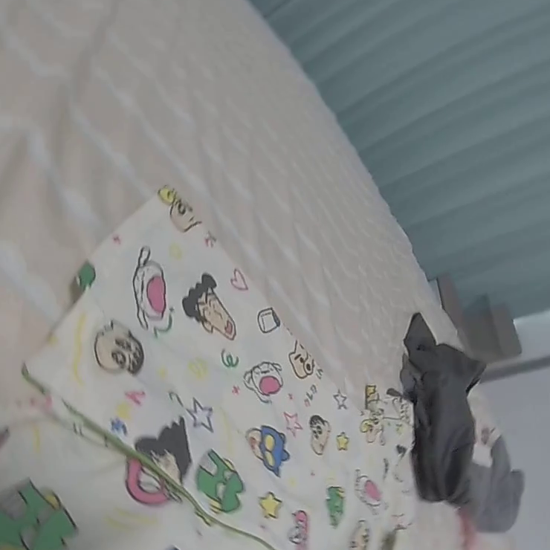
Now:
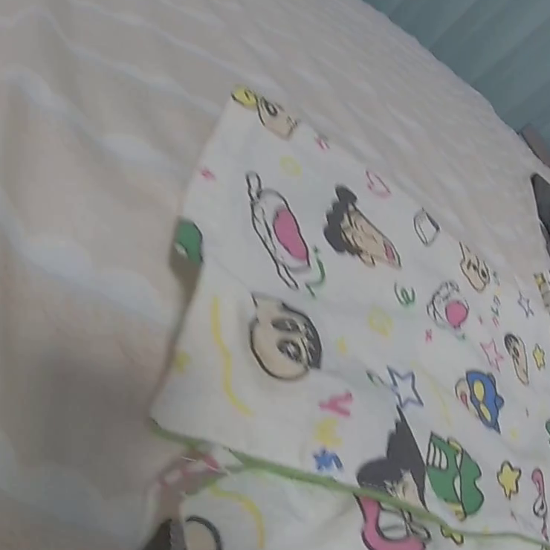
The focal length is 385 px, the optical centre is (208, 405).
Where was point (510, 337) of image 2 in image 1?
[317, 418]
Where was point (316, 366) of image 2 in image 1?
[132, 372]
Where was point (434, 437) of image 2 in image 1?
[212, 452]
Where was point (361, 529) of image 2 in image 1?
[125, 476]
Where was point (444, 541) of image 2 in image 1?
[194, 516]
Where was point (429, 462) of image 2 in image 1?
[199, 463]
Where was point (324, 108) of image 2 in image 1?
[234, 213]
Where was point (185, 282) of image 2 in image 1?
[72, 299]
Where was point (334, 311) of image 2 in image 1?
[166, 350]
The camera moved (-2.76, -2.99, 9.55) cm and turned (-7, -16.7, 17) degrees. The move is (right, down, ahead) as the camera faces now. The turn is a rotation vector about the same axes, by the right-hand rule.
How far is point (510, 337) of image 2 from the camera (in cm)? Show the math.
Match in image 1: (317, 418)
Lens distortion: too large to triangulate
Estimated depth ≈ 26.7 cm
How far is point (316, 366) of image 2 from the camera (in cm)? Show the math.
Match in image 1: (132, 372)
Lens distortion: small
Without the rotation = (132, 372) rotated by (7, 16.7, -17) degrees = (230, 332)
Shift in x = 230 − 316 = -86 px
Pixels from centre = 230 − 208 = 22 px
Depth = (focal length × move right − pixels from centre × move ahead) ÷ shift = (385 × (-2.76) − 22 × 9.55) ÷ (-86) = (-1062.6 − 210.1) ÷ (-86) = -1272.7 ÷ (-86) = 14.8 cm
